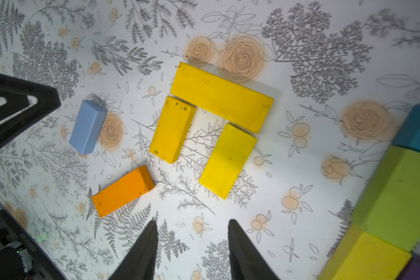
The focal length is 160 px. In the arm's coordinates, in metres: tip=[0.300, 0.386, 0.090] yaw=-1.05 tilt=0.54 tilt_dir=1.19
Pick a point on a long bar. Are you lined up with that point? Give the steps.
Long bar: pixel (222, 97)
Going straight down, the gripper lands at: (213, 191)
Offset right in the image ~ 0.007 m
Offset up in the image ~ 0.080 m
Image right, in the arm's axes = (cos(yaw), sin(yaw)) = (cos(-1.05), sin(-1.05)) = (0.498, -0.867)
Image up, in the arm's axes = (-sin(yaw), cos(yaw)) = (0.867, 0.498)
Move = offset right * image right + offset up * image up = 0.007 * (0.498, -0.867) + 0.080 * (0.867, 0.498) = (0.073, 0.034) m
Target = tip + move = (0.300, 0.386) + (0.073, 0.034) = (0.373, 0.420) m
Length of the move = sqrt(0.073**2 + 0.034**2) = 0.081 m
Lined up (within 0.02 m)? 0.081 >= 0.02, so no
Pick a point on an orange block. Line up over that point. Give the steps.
Orange block: pixel (123, 190)
Going straight down, the gripper lands at: (213, 191)
Offset right in the image ~ -0.107 m
Offset up in the image ~ -0.015 m
Image right, in the arm's axes = (cos(yaw), sin(yaw)) = (cos(-1.05), sin(-1.05)) = (0.498, -0.867)
Image up, in the arm's axes = (-sin(yaw), cos(yaw)) = (0.867, 0.498)
Move = offset right * image right + offset up * image up = -0.107 * (0.498, -0.867) + (-0.015) * (0.867, 0.498) = (-0.066, 0.085) m
Target = tip + move = (0.300, 0.386) + (-0.066, 0.085) = (0.234, 0.471) m
Length of the move = sqrt((-0.066)**2 + 0.085**2) = 0.108 m
Lined up before the move (within 0.02 m)? 0.108 >= 0.02, so no
